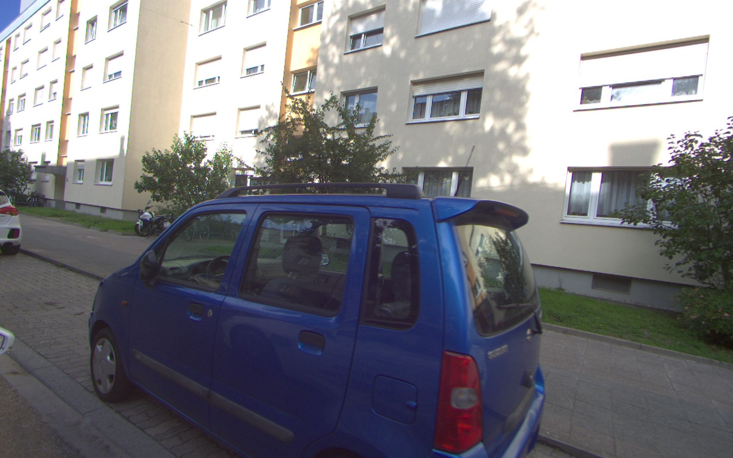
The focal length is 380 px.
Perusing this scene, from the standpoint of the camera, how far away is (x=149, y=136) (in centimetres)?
1984

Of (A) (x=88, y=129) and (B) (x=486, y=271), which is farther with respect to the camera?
(A) (x=88, y=129)

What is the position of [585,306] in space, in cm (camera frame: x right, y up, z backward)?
(432, -129, -749)

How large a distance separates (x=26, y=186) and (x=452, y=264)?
35196 millimetres

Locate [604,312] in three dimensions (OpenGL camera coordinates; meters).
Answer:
(4.47, -1.34, -7.13)

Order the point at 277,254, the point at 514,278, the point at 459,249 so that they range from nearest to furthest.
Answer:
the point at 459,249 → the point at 514,278 → the point at 277,254

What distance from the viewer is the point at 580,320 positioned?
21.5ft

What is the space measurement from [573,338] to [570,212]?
5.10 m

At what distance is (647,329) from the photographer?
645 cm

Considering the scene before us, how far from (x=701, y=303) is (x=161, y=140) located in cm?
2268

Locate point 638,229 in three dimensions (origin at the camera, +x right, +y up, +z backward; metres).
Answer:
(6.29, 0.20, -8.75)

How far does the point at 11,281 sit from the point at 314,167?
6.60 metres

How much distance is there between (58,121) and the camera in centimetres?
2556

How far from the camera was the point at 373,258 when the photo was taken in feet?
5.25

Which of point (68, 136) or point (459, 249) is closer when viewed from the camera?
point (459, 249)

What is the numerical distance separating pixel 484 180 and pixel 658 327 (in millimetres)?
5548

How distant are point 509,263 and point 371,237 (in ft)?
3.35

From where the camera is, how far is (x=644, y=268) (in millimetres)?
8658

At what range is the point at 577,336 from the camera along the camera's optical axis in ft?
20.1

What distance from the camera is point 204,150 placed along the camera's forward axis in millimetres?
16822

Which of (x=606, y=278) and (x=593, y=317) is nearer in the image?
(x=593, y=317)

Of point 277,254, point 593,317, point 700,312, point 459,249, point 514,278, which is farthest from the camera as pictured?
point 593,317

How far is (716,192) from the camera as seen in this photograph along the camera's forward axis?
676cm
